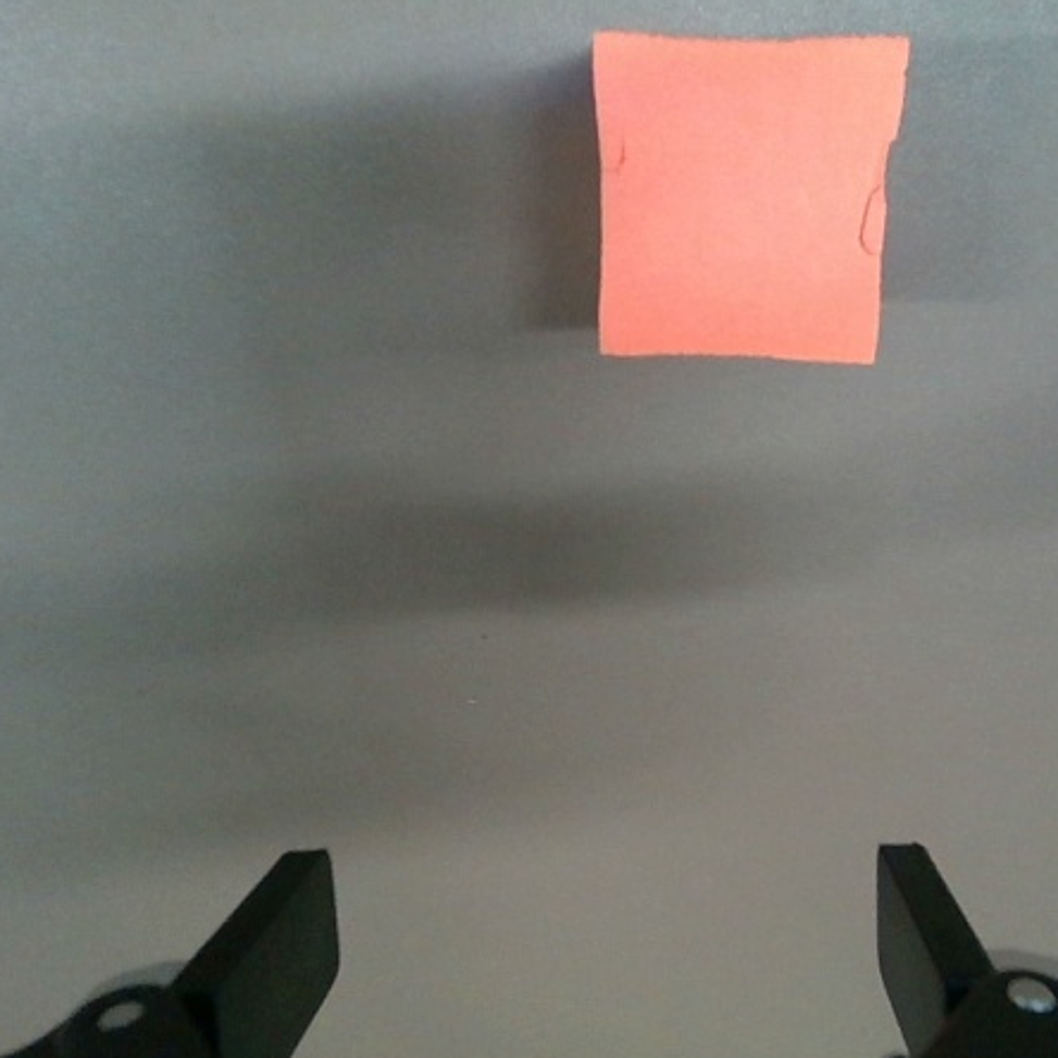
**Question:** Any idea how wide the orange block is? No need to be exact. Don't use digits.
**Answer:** six centimetres

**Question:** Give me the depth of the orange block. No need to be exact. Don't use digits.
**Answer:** nineteen centimetres

